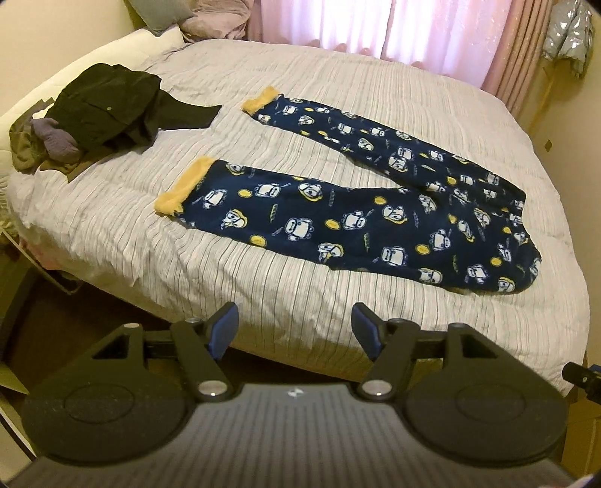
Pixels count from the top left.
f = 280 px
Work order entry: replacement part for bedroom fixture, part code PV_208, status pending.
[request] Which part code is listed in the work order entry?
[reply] PV_208
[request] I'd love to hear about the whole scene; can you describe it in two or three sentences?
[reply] This is a bedroom with a large bed covered by a pale striped bedspread, where navy pants with a cartoon-like print and yellow cuffs are laid out. A pile of dark clothes sits on the left side of the bed, and light comes through pink curtains at the back. A dark gripper with two blue-tipped fingers fills the bottom of the view.
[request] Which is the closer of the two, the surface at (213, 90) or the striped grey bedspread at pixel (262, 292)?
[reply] That's the striped grey bedspread at pixel (262, 292).
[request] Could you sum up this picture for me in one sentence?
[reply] A pair of patterned pants is spread out on a striped bed, with a heap of dark clothing near the head and a gripper in the foreground.
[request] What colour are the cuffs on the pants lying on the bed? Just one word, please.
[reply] Yellow
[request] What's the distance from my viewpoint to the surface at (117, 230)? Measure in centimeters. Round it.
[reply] Maybe 57 cm.
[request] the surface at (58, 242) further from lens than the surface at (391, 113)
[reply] no
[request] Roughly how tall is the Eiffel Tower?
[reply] About 330 metres
